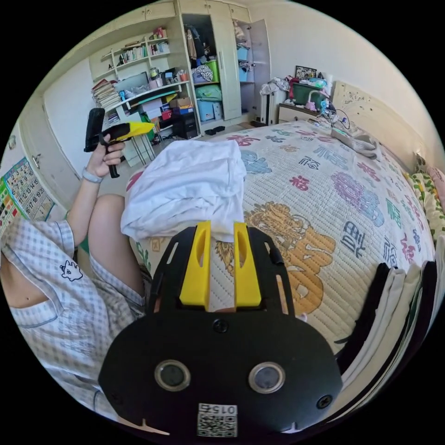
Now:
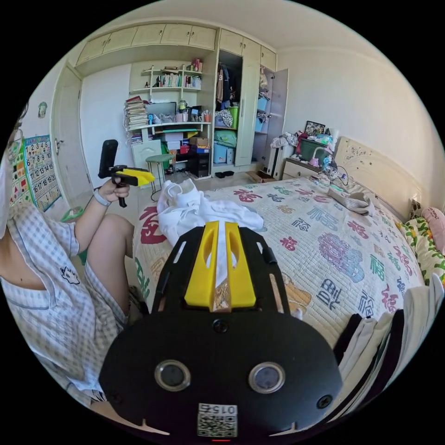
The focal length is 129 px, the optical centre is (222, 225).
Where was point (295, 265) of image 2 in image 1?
[312, 206]
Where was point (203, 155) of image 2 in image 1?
[188, 115]
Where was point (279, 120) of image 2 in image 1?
[265, 68]
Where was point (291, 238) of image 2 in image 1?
[301, 177]
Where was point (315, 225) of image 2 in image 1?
[325, 164]
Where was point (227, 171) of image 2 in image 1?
[217, 127]
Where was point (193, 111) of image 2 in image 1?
[167, 75]
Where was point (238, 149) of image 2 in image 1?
[224, 102]
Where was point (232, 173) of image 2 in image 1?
[223, 128]
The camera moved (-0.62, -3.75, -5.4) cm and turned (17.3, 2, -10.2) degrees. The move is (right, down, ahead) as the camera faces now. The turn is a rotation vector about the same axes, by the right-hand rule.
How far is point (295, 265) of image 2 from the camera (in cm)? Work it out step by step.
In image 1: (312, 206)
Lens distortion: too large to triangulate
Depth by eye ≈ 30.6 cm
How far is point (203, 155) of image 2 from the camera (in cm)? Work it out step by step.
In image 1: (188, 115)
Lens distortion: too large to triangulate
Depth by eye ≈ 210.7 cm
